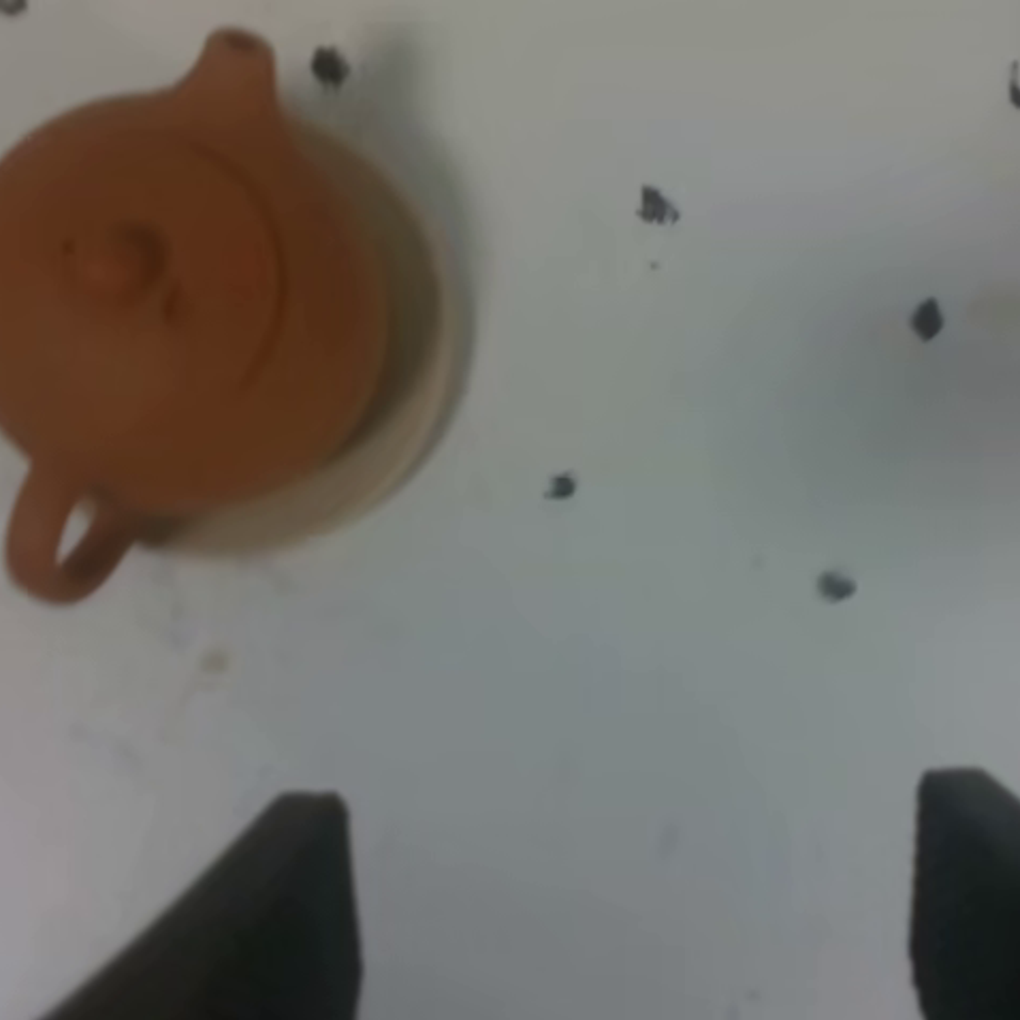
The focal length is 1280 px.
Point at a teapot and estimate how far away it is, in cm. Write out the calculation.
Pixel: (158, 299)
Opposite edges: (42, 127), (242, 499)
Apparent size = sqrt((242 - 42)^2 + (499 - 127)^2) = 422 px
Actual size ≈ 8.2 cm
Distance from the camera = focal length * actual size / apparent size = 1280 * 8.2 / 422 = 24.9 cm
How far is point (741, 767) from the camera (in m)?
0.31
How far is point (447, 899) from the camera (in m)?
0.31
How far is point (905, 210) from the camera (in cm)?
31.2
